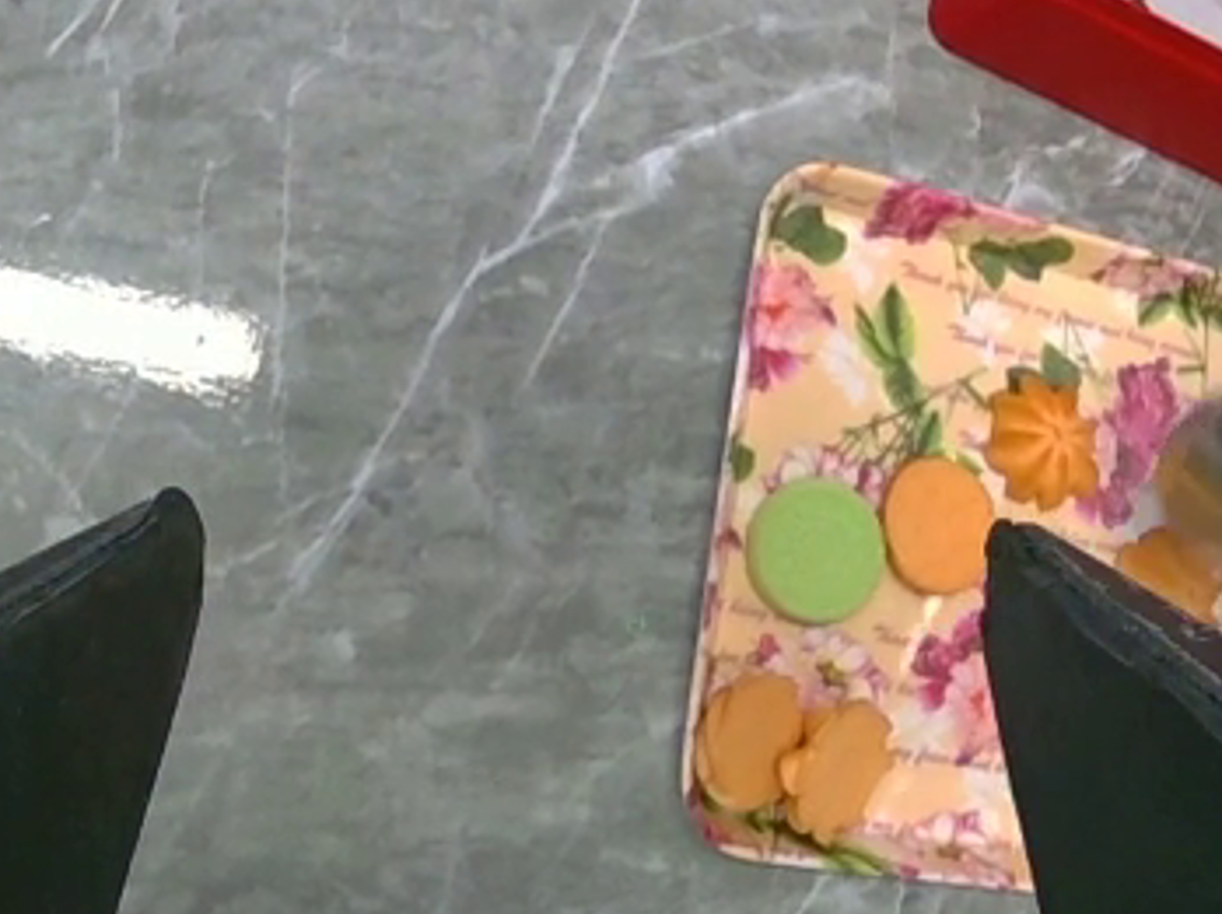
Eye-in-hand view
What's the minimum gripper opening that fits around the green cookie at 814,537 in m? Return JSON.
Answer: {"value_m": 0.044}
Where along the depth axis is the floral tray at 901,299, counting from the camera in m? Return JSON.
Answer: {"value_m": 0.449}
